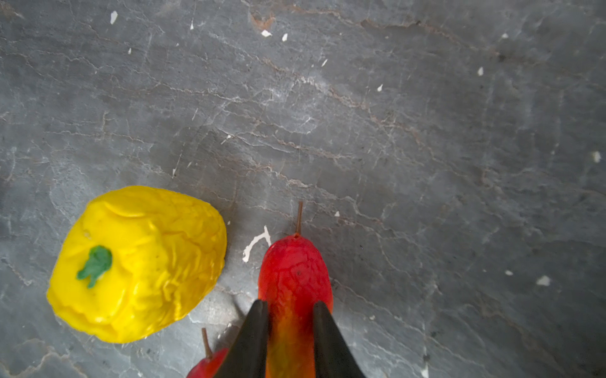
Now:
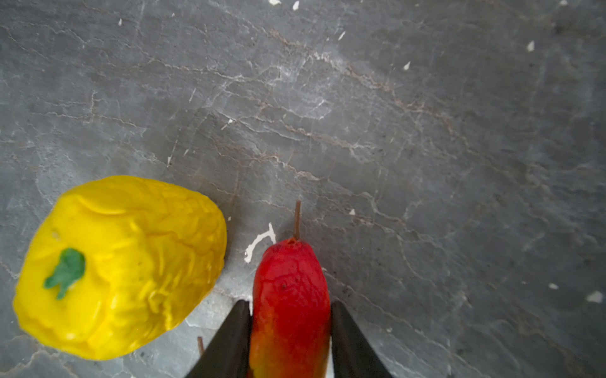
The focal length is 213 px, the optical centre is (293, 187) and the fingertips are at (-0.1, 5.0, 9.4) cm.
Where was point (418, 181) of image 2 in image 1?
[393, 186]
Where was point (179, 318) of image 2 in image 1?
[186, 308]
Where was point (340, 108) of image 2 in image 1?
[324, 124]
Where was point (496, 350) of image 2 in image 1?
[464, 331]
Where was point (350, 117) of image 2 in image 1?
[333, 132]
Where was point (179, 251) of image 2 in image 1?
[188, 248]
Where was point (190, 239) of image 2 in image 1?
[196, 238]
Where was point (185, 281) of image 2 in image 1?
[192, 275]
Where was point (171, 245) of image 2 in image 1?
[182, 242]
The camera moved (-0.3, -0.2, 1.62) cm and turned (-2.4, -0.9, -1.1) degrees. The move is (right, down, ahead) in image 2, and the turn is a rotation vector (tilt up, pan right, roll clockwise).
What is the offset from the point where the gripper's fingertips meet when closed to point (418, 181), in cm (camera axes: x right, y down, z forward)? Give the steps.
In image 1: (393, 186)
Lens distortion: small
With the camera's turn undone = (393, 186) rotated by (2.4, 0.9, 1.1) degrees = (397, 179)
Disparity in x = 397 − 418 = -21 px
Pixels from centre = 397 − 293 = 104 px
Depth = (focal length × move right − pixels from centre × move ahead) ÷ disparity = (213 × (-0.3) − 104 × 1.62) ÷ (-21) = (-63.9 − 168.48) ÷ (-21) = -232.38 ÷ (-21) = 11.1 cm
Right of the camera = (x − centre x) × depth ÷ focal length = (418 − 293) × 11.1 ÷ 213 = 6.5 cm
Down from the camera = (y − centre y) × depth ÷ focal length = (181 − 187) × 11.1 ÷ 213 = -0.3 cm
From the fingertips = (right, down, depth) − fingertips = (6.5, -0.3, 11.1) − (-0.1, 5.0, 9.4) = (6.6, -5.3, 1.7) cm
If I closed now, would that point be between the fingertips? no
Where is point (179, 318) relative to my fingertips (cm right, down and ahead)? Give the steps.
In image 1: (186, 308)
Lens distortion: small
With the camera's turn undone = (186, 308) rotated by (2.4, 0.9, 1.1) degrees = (190, 294)
Disparity in y = 294 − 318 = -24 px
Pixels from centre = 294 − 187 = 107 px
Depth = (focal length × move down − pixels from centre × move ahead) ÷ disparity = (213 × (-0.2) − 107 × 1.62) ÷ (-24) = (-42.6 − 173.34) ÷ (-24) = -215.94 ÷ (-24) = 9.0 cm
Right of the camera ≈ -4.8 cm
Down from the camera ≈ 5.2 cm
From the fingertips = (right, down, depth) − fingertips = (-4.8, 5.2, 9.0) − (-0.1, 5.0, 9.4) = (-4.7, 0.2, -0.4) cm
If I closed now, would that point be between the fingertips? maybe
